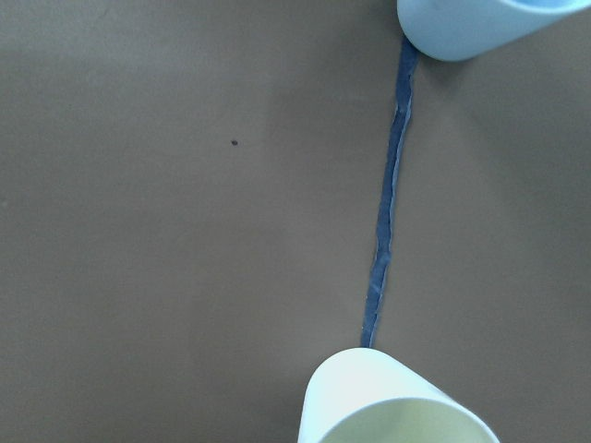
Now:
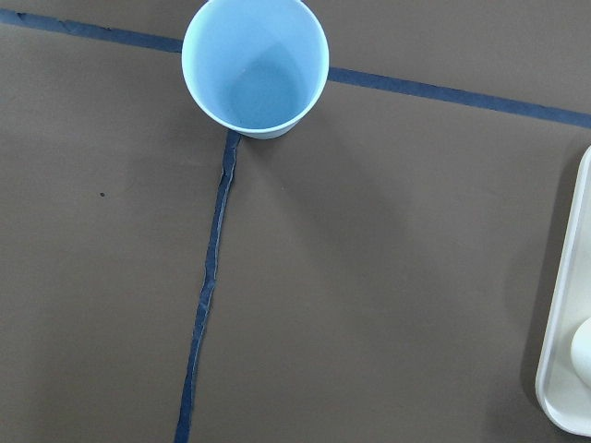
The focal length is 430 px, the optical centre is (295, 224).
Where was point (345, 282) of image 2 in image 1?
[558, 249]
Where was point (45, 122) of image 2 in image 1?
[153, 44]
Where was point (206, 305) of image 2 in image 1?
[379, 287]
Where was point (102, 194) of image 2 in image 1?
[233, 142]
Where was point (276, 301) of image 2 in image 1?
[470, 278]
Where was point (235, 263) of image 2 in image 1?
[415, 230]
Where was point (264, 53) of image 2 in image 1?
out of view
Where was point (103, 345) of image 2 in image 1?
[244, 348]
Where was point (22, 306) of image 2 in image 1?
[130, 301]
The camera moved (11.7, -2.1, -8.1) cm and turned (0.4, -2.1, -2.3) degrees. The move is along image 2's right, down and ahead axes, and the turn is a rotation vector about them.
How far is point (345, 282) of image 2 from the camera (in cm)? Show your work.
Match in image 1: (558, 249)
Lens distortion: small
Corrected for the turn = (558, 249) rotated by (-0.4, 2.1, 2.3) degrees = (579, 264)
Parallax in x = 579 - 345 = 234 px
Pixels from centre = 579 - 295 = 284 px
Depth = (focal length · move right - pixels from centre · move ahead) / parallax = (430 · 11.7 - 284 · (-8.1)) / 234 = (5031 - (-2300.4)) / 234 = 7331.4 / 234 = 31.3 cm
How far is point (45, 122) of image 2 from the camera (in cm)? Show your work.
Match in image 1: (153, 44)
Lens distortion: small
Corrected for the turn = (153, 44) rotated by (-0.4, 2.1, 2.3) degrees = (178, 44)
Parallax in x = 178 - 45 = 133 px
Pixels from centre = 178 - 295 = -117 px
Depth = (focal length · move right - pixels from centre · move ahead) / parallax = (430 · 11.7 - (-117) · (-8.1)) / 133 = (5031 - 947.7) / 133 = 4083.3 / 133 = 30.7 cm
